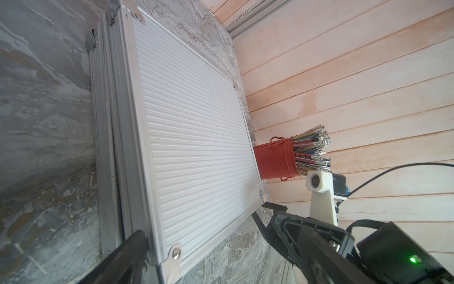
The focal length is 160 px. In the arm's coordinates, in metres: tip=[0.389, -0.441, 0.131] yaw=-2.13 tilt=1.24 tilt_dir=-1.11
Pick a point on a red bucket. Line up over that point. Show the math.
Red bucket: at (275, 158)
Going straight down, the gripper lands at: (174, 235)
Error right in the picture: about 0.274 m
Error up in the picture: about 0.149 m
Picture right, in the arm's axes = (cos(yaw), sin(yaw)) = (cos(-2.13), sin(-2.13)) = (-0.531, -0.848)
Picture up, in the arm's axes = (-sin(yaw), cos(yaw)) = (0.848, -0.531)
Move = error right * picture right + error up * picture up = 0.274 * (-0.531, -0.848) + 0.149 * (0.848, -0.531) = (-0.019, -0.311) m
Goal = tip + move = (0.389, -0.441) + (-0.019, -0.311) = (0.370, -0.752) m
Distance to move = sqrt((-0.019)^2 + (-0.311)^2) = 0.312 m
Lined up to begin with (within 0.02 m)? 0.312 >= 0.02, so no
